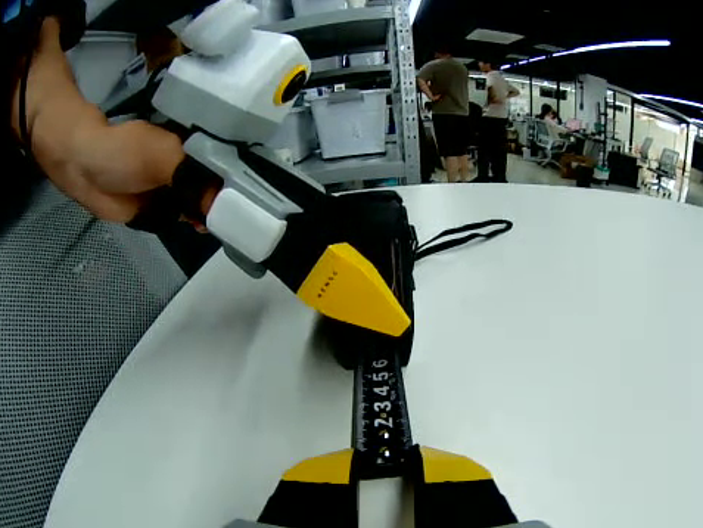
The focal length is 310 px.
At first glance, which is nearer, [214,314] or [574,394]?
[574,394]

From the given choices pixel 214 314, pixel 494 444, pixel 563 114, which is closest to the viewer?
pixel 494 444

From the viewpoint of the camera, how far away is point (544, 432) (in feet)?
0.350

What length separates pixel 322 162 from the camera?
113.3 centimetres

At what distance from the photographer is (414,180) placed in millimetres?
954

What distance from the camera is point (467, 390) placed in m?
0.140

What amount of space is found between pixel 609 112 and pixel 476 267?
6056mm

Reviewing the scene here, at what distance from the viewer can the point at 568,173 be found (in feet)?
11.412

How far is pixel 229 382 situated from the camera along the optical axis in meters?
0.170

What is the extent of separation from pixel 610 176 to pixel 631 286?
4.801 meters

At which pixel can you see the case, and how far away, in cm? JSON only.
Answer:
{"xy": [382, 255], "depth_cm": 15.3}

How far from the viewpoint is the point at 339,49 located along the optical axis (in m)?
1.188

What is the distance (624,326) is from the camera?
151 millimetres

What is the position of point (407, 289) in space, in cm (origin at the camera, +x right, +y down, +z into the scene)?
(2.8, 1.3, 15.6)

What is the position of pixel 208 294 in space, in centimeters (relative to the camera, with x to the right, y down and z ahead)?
(-13.8, 2.5, 27.8)

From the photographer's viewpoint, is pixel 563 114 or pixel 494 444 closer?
pixel 494 444

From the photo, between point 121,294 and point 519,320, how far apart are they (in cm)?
35.1

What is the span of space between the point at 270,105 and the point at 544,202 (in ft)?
1.344
